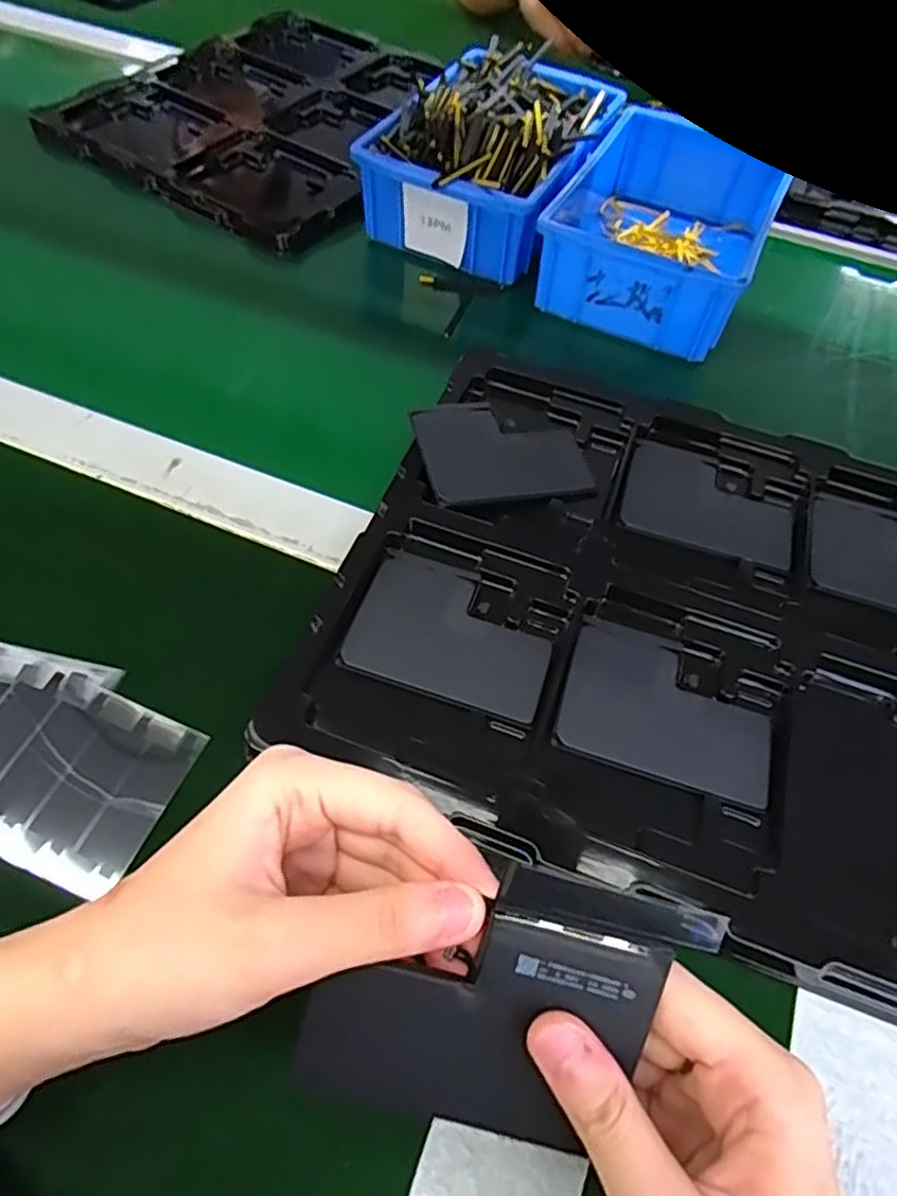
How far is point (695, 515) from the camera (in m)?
0.37
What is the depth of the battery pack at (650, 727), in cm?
30.0
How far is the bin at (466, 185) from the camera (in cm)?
52.6
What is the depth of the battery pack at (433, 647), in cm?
31.7
